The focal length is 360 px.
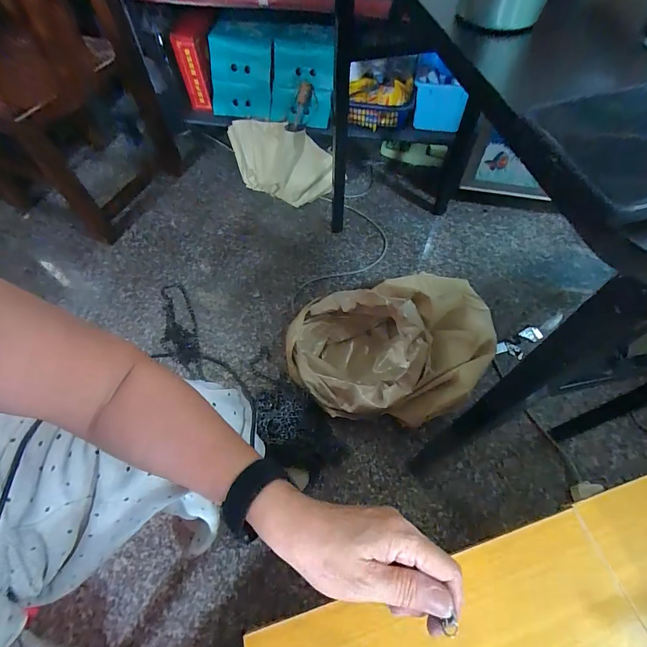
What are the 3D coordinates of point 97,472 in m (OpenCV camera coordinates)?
(-0.221, 0.146, 0.350)

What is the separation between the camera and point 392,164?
1.321 m

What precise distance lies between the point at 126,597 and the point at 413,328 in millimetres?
782

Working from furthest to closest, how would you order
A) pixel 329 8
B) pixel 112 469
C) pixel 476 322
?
1. pixel 329 8
2. pixel 476 322
3. pixel 112 469

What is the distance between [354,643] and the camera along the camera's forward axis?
26.8cm

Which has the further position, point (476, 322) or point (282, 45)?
point (282, 45)

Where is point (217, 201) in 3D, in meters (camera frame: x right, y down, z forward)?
(-0.378, -0.438, 1.276)

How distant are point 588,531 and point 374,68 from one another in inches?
51.29

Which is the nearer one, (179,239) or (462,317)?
(462,317)

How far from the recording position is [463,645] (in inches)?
10.51

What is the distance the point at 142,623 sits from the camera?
26.46 inches

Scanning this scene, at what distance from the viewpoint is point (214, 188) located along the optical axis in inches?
51.03

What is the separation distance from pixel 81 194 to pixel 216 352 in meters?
0.745

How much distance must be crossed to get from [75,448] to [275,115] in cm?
124.5

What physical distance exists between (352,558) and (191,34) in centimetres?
145.7

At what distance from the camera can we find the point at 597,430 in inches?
34.10

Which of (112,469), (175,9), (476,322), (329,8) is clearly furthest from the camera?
(175,9)

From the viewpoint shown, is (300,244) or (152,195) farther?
(152,195)

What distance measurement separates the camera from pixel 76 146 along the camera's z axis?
4.427 feet

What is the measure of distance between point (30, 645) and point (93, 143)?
4.964ft

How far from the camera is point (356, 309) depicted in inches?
35.80

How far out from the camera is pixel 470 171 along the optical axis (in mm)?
1104

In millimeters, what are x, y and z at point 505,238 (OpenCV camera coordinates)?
(574, -268, 1129)
